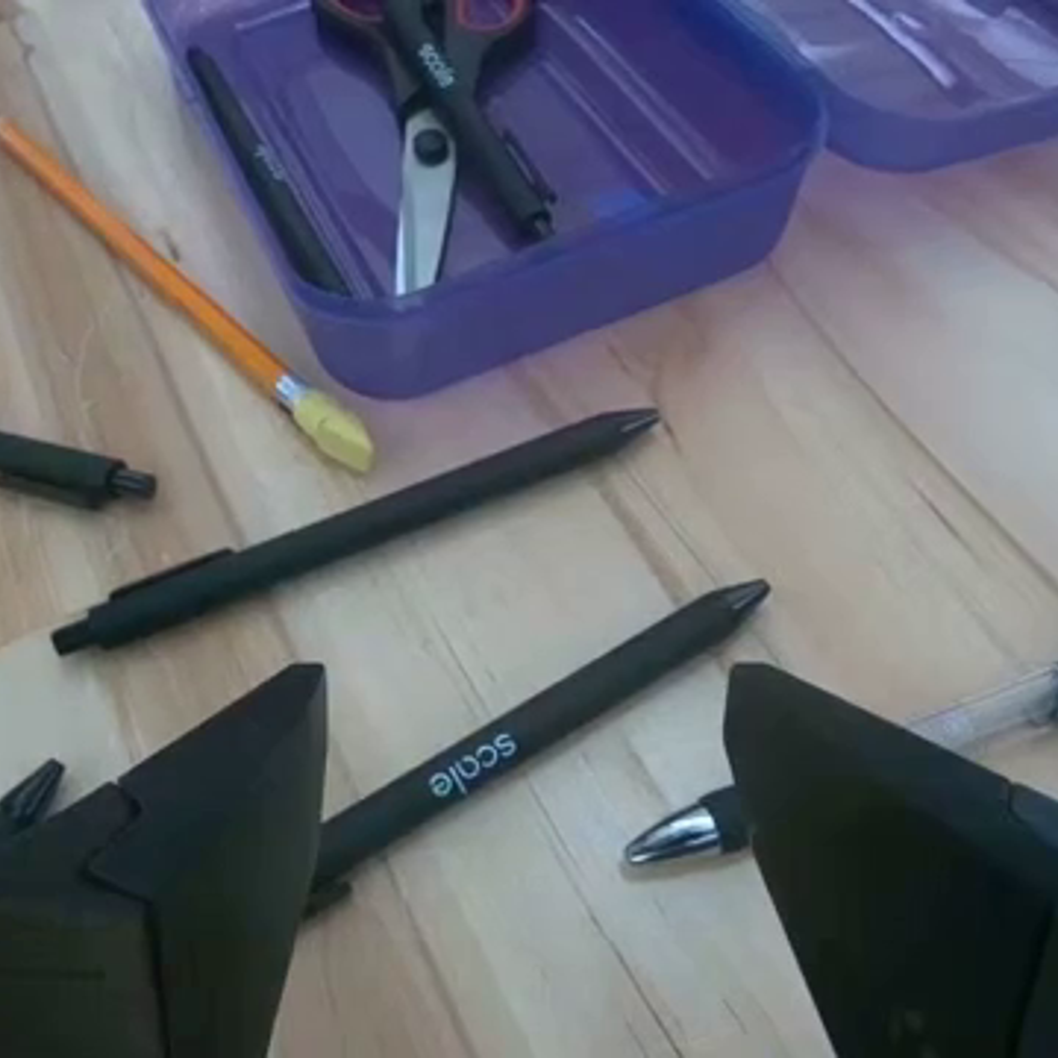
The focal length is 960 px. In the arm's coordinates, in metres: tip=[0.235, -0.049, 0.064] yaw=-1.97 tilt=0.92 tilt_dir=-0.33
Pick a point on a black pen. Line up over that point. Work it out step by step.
Black pen: at (506, 756)
Where the gripper would land: (535, 867)
Offset right in the image ≈ -0.004 m
Offset up in the image ≈ 0.020 m
Image right, in the arm's axes = (cos(yaw), sin(yaw)) = (cos(-1.97), sin(-1.97)) = (-0.389, -0.921)
Image up, in the arm's axes = (-sin(yaw), cos(yaw)) = (0.921, -0.389)
Move = offset right × image right + offset up × image up = -0.004 × (-0.389, -0.921) + 0.020 × (0.921, -0.389) = (0.020, -0.004) m
New position = tip + move = (0.235, -0.049) + (0.020, -0.004) = (0.255, -0.053) m
Length of the move = √(0.020² + (-0.004)²) = 0.02040 m
Lined up to begin with (within 0.02 m)? 0.02040 ≥ 0.02, so no
